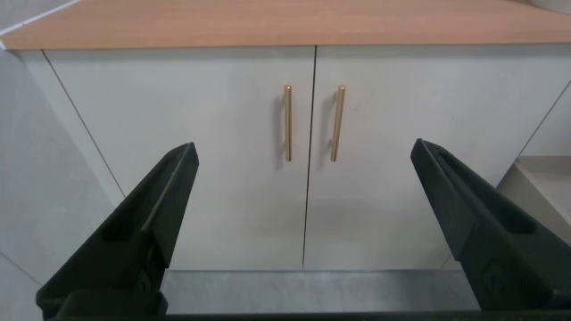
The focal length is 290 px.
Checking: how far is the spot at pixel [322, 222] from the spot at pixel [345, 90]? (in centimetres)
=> ~34.6 cm
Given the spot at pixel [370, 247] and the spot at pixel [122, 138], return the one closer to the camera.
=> The spot at pixel [122, 138]
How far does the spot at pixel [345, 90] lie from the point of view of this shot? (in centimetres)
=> ~44.3 cm
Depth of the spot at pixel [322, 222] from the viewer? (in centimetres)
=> ~67.9 cm
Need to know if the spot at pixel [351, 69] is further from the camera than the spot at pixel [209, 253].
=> No
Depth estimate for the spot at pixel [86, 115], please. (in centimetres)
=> ~47.7 cm
